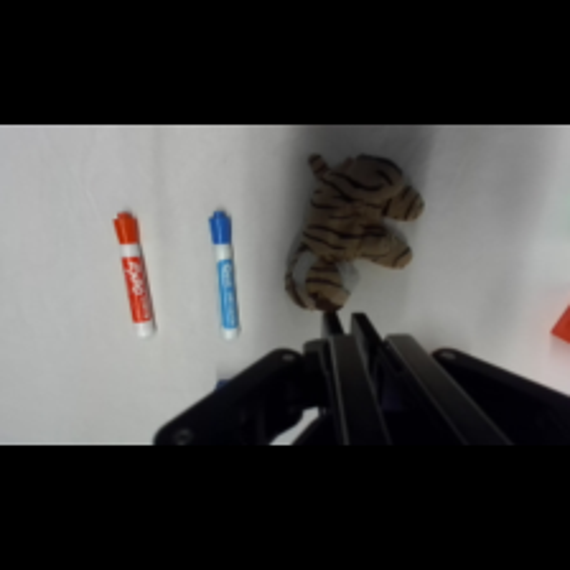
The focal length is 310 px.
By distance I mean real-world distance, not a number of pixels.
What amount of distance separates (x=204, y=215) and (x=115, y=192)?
8.7 centimetres

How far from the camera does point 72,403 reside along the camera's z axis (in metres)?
0.350

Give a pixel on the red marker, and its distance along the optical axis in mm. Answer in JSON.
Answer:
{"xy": [133, 273], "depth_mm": 297}

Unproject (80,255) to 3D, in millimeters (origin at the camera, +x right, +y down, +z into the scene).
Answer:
(-206, -33, 307)

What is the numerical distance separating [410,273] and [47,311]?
14.73 inches

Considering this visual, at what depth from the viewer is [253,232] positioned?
292mm

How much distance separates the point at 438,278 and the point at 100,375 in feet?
1.210

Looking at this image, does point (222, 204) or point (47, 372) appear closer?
point (222, 204)

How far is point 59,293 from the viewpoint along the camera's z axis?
0.318m

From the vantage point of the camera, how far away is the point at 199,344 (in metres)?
0.324

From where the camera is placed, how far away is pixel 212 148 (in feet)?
0.906

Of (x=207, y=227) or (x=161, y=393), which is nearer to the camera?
(x=207, y=227)

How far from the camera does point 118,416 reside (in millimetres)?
351

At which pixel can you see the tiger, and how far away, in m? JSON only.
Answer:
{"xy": [347, 227], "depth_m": 0.239}

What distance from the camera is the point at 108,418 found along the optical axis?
35.2cm

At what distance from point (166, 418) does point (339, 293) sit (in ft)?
0.814

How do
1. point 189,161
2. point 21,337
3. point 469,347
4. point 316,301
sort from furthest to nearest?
1. point 21,337
2. point 469,347
3. point 189,161
4. point 316,301

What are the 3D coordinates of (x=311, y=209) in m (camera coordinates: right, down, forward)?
(0.021, -0.064, 0.248)

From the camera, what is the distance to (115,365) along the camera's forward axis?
0.335 meters

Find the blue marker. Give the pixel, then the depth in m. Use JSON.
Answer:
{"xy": [225, 273], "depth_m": 0.290}

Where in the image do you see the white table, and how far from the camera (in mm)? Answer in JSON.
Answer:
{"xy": [484, 204], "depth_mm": 276}
